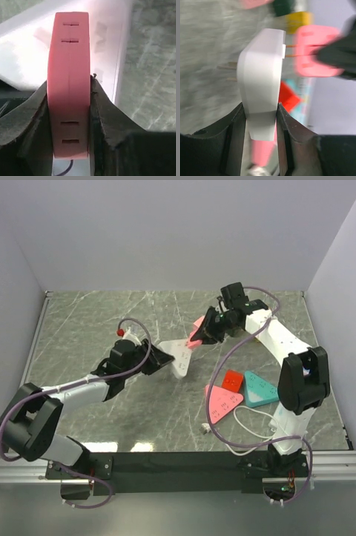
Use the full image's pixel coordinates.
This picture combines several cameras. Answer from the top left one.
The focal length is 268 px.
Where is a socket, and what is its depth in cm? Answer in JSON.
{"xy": [22, 40], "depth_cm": 18.8}
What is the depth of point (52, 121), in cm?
8.6
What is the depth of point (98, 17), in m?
0.162
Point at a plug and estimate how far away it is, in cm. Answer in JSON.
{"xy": [69, 71], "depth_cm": 10.8}
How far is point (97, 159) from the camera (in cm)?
3.1
